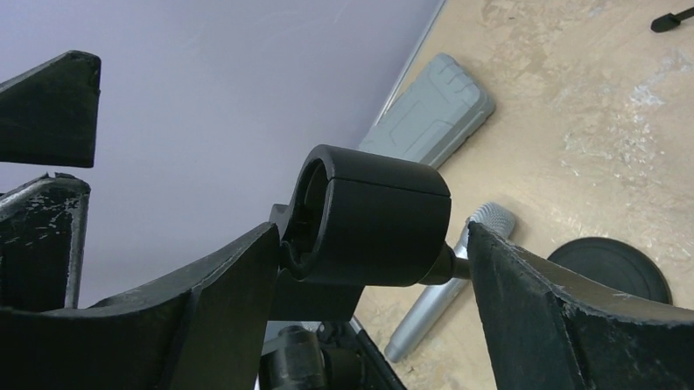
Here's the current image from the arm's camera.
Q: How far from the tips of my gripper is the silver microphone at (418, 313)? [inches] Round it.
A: around 13 inches
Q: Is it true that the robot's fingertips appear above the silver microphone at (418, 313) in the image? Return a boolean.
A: true
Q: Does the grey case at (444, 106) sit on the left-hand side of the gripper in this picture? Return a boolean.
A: false
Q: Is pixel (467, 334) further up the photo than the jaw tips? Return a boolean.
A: false
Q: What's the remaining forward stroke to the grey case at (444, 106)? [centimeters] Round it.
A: around 33 centimeters
